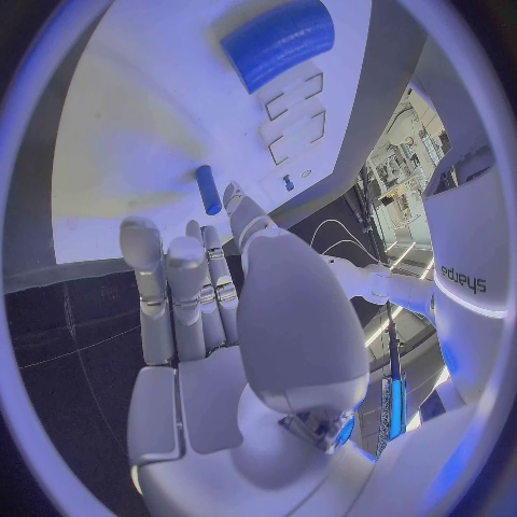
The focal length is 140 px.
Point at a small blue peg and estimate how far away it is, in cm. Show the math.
Position in the image: (207, 189)
Endpoints: (201, 165), (215, 213)
Size in the image = √((215 − 201)² + (213 − 165)²) = 50 px
True size ≈ 4.5 cm
Depth = focal length × true size / size in the image = 140 × 4.5 / 50 = 12.6 cm
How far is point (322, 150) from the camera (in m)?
0.20
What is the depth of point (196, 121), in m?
0.09
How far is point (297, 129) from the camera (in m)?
0.12
